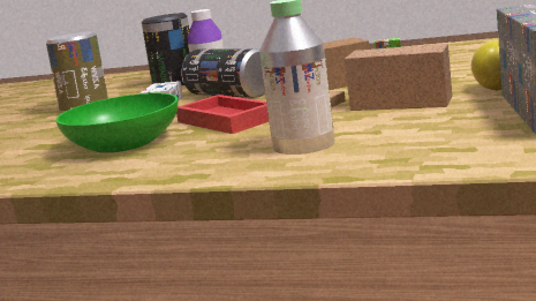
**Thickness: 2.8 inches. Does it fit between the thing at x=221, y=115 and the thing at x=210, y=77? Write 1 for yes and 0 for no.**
0

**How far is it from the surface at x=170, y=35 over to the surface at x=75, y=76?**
6.7 inches

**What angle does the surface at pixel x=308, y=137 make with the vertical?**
1 deg

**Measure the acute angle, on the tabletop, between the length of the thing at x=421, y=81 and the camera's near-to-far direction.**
67 deg

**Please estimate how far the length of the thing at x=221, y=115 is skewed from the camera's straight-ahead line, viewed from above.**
37 deg

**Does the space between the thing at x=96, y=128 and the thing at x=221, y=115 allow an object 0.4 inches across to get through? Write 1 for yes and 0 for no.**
1

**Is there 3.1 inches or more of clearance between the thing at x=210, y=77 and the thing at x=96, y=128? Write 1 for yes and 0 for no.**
1

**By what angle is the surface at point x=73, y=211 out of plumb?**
0 deg

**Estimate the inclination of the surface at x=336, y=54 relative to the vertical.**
0 deg

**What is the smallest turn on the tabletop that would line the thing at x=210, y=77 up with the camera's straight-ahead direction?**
47 deg

